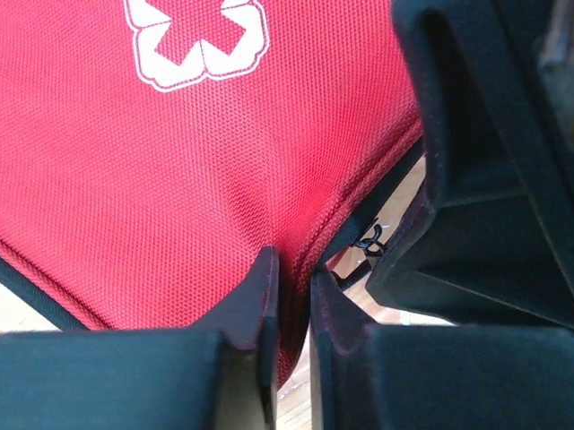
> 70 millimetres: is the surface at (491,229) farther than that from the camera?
Yes
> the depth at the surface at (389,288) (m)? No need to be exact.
Approx. 0.13 metres
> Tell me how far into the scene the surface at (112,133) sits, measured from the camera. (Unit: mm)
Approx. 162 millimetres
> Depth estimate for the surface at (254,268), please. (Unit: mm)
Approx. 128 millimetres
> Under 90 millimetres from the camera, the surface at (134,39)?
No
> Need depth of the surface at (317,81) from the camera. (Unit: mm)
Approx. 145 millimetres
